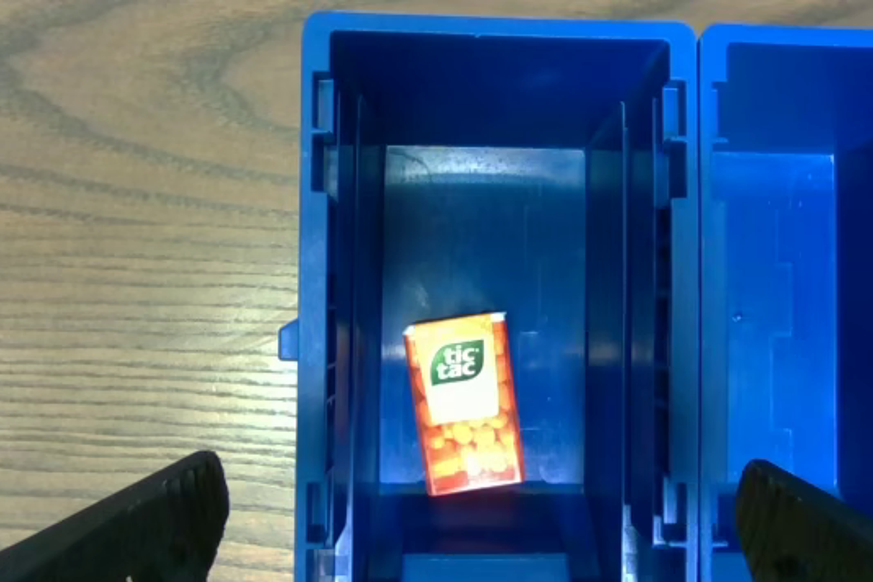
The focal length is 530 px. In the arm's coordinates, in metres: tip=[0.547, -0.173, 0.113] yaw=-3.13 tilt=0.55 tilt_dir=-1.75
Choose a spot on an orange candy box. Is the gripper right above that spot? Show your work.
Orange candy box: pixel (466, 406)
Spot straight below the gripper: (456, 414)
Offset right in the image: about 0.004 m
Offset up in the image: about 0.003 m
Image right, in the arm's axes = (cos(yaw), sin(yaw)) = (cos(-3.13), sin(-3.13)) = (-1.000, -0.012)
Image up, in the arm's axes = (-sin(yaw), cos(yaw)) = (0.012, -1.000)
Move = offset right * image right + offset up * image up = 0.004 * (-1.000, -0.012) + 0.003 * (0.012, -1.000) = (-0.004, -0.003) m
Target = tip + move = (0.547, -0.173) + (-0.004, -0.003) = (0.543, -0.176) m
Length of the move = sqrt((-0.004)^2 + (-0.003)^2) = 0.005 m
Lined up (within 0.02 m)? 0.005 < 0.02, so yes
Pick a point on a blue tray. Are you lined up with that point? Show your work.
Blue tray: pixel (689, 195)
Spot straight below the gripper: (456, 414)
Offset right in the image: about 0.054 m
Offset up in the image: about 0.063 m
Image right, in the arm's axes = (cos(yaw), sin(yaw)) = (cos(-3.13), sin(-3.13)) = (-1.000, -0.012)
Image up, in the arm's axes = (-sin(yaw), cos(yaw)) = (0.012, -1.000)
Move = offset right * image right + offset up * image up = 0.054 * (-1.000, -0.012) + 0.063 * (0.012, -1.000) = (-0.053, -0.064) m
Target = tip + move = (0.547, -0.173) + (-0.053, -0.064) = (0.494, -0.237) m
Length of the move = sqrt((-0.053)^2 + (-0.064)^2) = 0.083 m
Lined up (within 0.02 m)? 0.083 >= 0.02, so no
